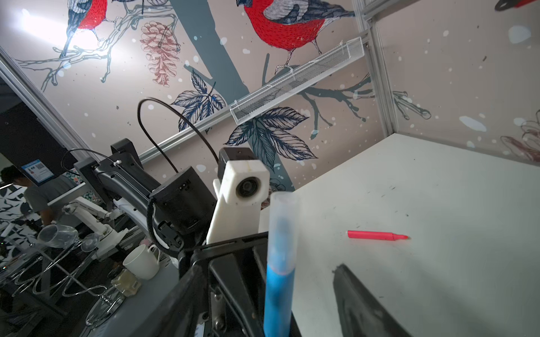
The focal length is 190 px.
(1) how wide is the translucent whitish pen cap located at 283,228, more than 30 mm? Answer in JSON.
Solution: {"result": false}
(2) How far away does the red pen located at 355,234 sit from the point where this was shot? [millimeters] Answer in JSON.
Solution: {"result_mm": 448}
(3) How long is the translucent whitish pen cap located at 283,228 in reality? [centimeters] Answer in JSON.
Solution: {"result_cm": 3.6}
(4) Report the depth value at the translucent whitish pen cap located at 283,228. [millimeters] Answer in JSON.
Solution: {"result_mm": 87}
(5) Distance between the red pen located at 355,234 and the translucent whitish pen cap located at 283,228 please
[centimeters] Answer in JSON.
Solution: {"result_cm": 43.0}
